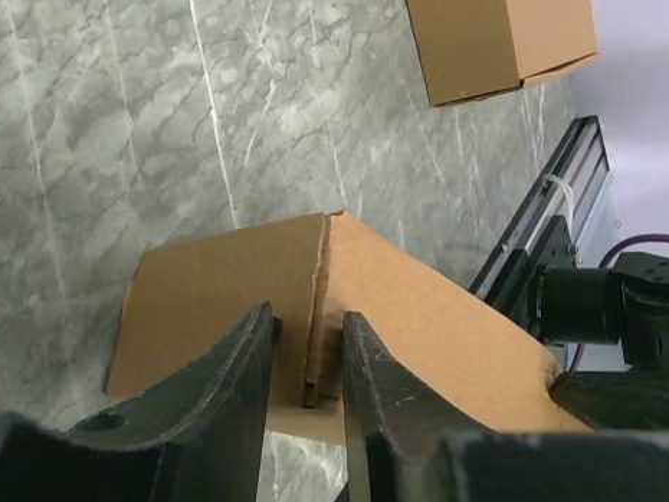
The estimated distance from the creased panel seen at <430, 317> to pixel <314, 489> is 138 mm.
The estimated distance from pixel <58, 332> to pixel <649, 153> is 666 mm.
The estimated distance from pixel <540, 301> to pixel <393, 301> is 319 mm.
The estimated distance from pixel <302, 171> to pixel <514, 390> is 139 mm.
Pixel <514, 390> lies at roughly 227 mm from the camera.
